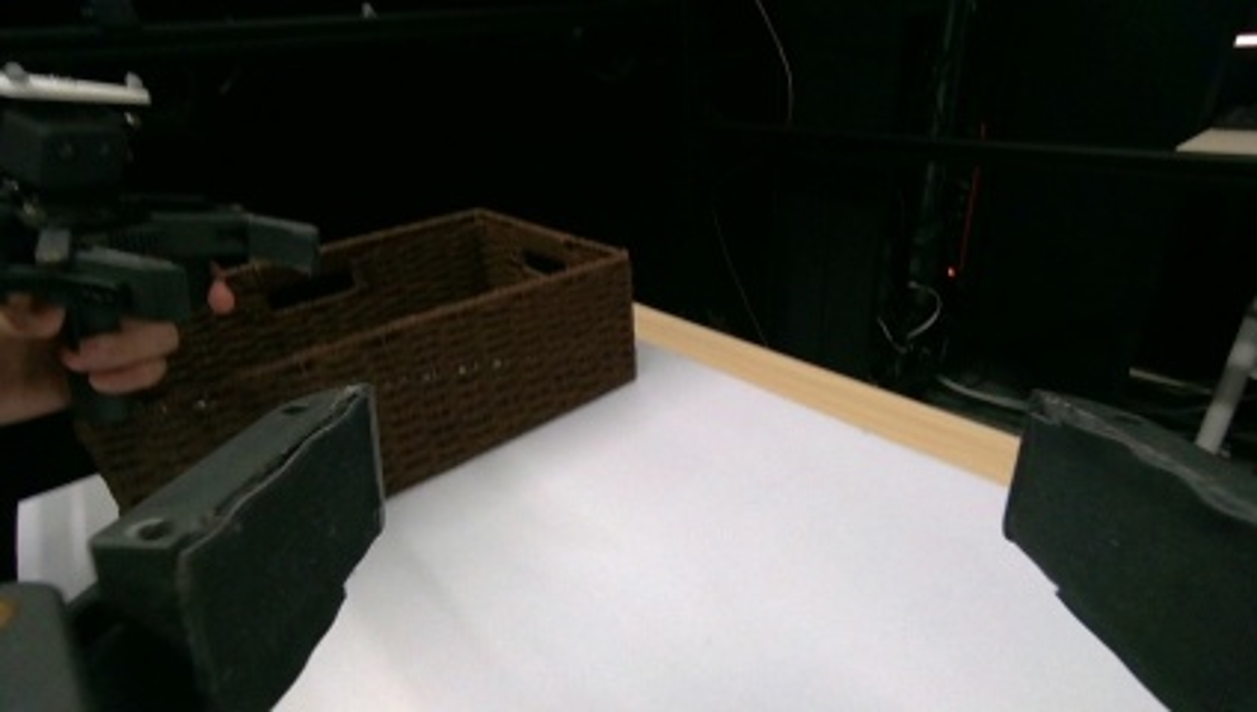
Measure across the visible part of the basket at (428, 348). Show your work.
Real size ≈ 37.2 cm
Edges: (81, 439), (630, 301)
Size in the image = √((630 - 81)² + (439 - 301)²) = 566 px
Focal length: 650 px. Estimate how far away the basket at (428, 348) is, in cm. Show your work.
Distance = focal length × real size / size in the image = 650 × 37.2 / 566 = 42.7 cm
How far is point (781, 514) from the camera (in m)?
0.412
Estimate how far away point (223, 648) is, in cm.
6.1
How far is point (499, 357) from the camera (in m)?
0.487
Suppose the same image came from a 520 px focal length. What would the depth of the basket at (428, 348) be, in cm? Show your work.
Distance = focal length × real size / size in the image = 520 × 37.2 / 566 = 34.2 cm
